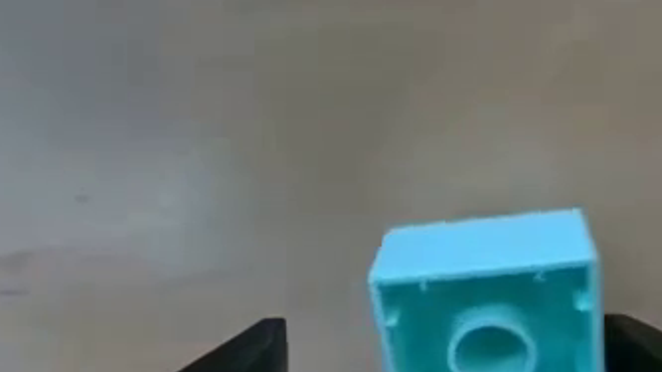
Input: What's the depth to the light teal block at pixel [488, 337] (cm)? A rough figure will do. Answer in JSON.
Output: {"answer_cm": 9}
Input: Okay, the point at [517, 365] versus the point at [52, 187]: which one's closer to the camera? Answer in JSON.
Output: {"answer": "point at [517, 365]"}
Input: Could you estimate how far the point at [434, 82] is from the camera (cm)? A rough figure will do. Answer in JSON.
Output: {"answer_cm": 11}
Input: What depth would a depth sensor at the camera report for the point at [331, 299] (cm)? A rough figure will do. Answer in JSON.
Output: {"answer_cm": 12}
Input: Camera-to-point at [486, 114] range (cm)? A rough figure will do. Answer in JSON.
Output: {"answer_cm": 11}
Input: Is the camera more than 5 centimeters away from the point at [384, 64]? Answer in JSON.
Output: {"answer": true}
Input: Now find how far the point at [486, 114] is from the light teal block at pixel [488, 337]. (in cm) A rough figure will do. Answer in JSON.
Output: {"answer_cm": 4}
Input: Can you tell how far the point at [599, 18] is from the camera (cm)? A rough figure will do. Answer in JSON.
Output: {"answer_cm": 10}
